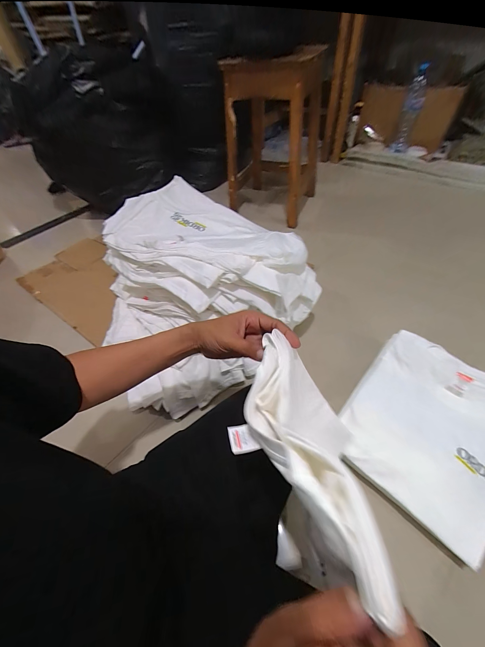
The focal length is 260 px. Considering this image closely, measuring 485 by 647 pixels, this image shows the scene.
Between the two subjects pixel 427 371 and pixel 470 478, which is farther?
pixel 427 371

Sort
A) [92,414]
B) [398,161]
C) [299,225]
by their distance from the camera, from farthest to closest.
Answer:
[398,161] > [299,225] > [92,414]

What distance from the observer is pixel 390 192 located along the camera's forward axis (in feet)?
3.906

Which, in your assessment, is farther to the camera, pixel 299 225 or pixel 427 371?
pixel 299 225

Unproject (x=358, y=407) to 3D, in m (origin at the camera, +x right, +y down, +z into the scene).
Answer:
(0.249, 0.181, 0.557)

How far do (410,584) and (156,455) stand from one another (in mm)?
488

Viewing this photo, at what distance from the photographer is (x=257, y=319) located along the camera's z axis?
1.252 ft

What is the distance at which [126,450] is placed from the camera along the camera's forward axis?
0.601m

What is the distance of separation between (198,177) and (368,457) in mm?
1394

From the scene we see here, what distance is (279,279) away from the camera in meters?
0.576

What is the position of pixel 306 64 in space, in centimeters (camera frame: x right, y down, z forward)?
(17.0, -69.3, 69.3)

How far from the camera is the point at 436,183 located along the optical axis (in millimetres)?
1151

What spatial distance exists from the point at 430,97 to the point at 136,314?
5.188 feet

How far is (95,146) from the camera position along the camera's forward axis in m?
0.931

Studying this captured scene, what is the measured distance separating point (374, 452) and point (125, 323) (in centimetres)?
68.9

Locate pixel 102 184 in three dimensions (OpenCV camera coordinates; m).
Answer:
(-0.592, -0.589, 1.095)

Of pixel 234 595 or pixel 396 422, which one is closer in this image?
pixel 234 595

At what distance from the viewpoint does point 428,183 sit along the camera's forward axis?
1169mm

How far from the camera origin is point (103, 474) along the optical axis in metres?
0.362

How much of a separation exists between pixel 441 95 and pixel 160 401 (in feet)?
5.598

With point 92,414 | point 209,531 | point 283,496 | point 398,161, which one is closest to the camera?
point 209,531

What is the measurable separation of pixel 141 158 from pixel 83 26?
0.477 metres

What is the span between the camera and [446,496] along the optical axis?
17.91 inches
